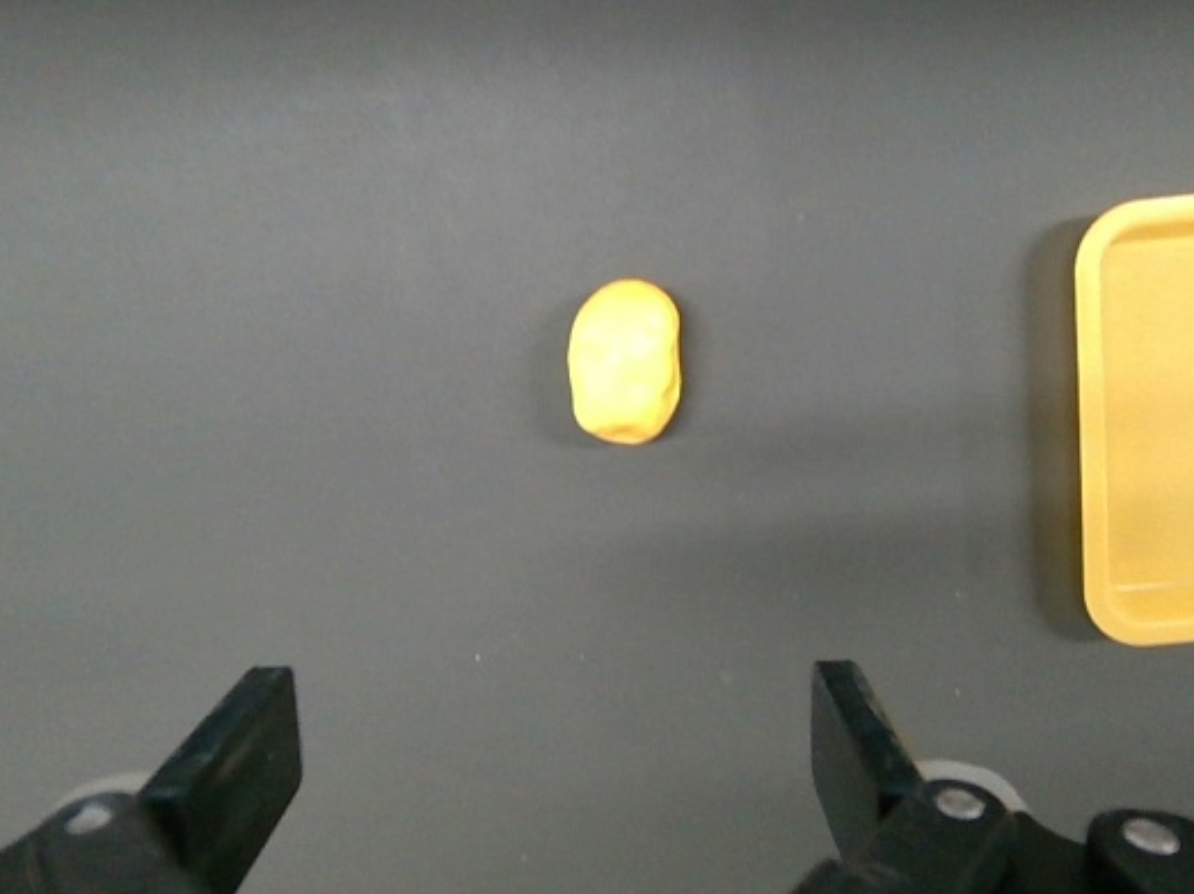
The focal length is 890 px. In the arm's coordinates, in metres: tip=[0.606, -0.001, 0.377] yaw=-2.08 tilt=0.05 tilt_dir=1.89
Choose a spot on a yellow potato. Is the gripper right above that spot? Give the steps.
Yellow potato: at (623, 366)
Spot straight below the gripper: (614, 424)
Gap right in the picture ≈ 0.005 m
Gap up in the picture ≈ 0.032 m
Picture right, in the arm's axes = (cos(yaw), sin(yaw)) = (cos(-2.08), sin(-2.08)) = (-0.487, -0.873)
Picture up, in the arm's axes = (-sin(yaw), cos(yaw)) = (0.873, -0.487)
Move = gap right · picture right + gap up · picture up = 0.005 · (-0.487, -0.873) + 0.032 · (0.873, -0.487) = (0.026, -0.020) m
New position = tip + move = (0.606, -0.001) + (0.026, -0.020) = (0.632, -0.021) m
Distance to move = √(0.026² + (-0.020)²) = 0.033 m
Lined up (within 0.02 m)? 0.033 ≥ 0.02, so no
